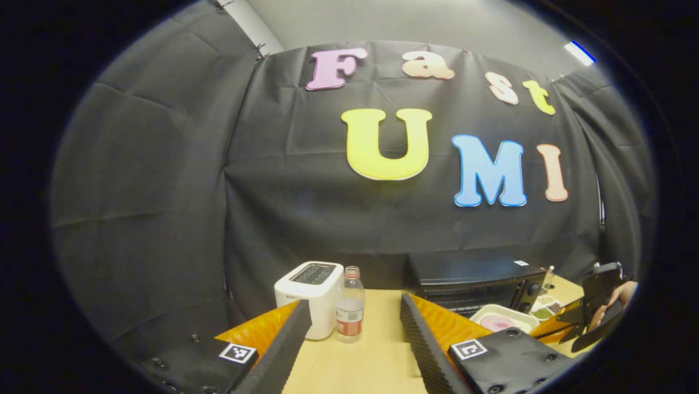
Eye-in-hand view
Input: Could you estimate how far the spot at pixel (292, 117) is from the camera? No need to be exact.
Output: Approx. 806 millimetres
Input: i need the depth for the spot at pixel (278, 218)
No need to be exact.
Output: Approx. 767 millimetres
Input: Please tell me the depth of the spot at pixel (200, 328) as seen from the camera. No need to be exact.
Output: Approx. 468 millimetres
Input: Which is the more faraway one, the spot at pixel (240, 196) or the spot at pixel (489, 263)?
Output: The spot at pixel (240, 196)
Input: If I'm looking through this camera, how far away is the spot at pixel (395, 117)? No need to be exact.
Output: Approx. 753 millimetres
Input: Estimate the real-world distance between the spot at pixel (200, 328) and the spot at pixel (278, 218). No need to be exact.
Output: Approx. 639 millimetres
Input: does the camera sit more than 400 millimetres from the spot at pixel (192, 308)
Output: Yes
